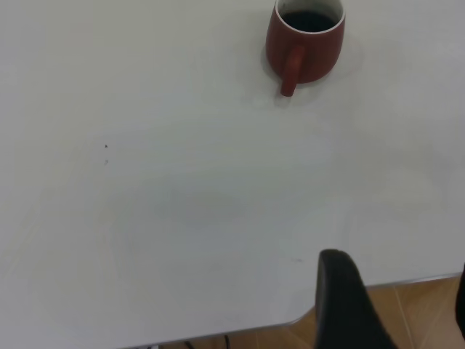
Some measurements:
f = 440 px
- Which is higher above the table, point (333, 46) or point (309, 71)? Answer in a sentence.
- Point (333, 46) is higher.
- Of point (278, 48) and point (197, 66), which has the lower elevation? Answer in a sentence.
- Point (197, 66) is lower.
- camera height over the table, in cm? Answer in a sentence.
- It's 46.5 cm up.
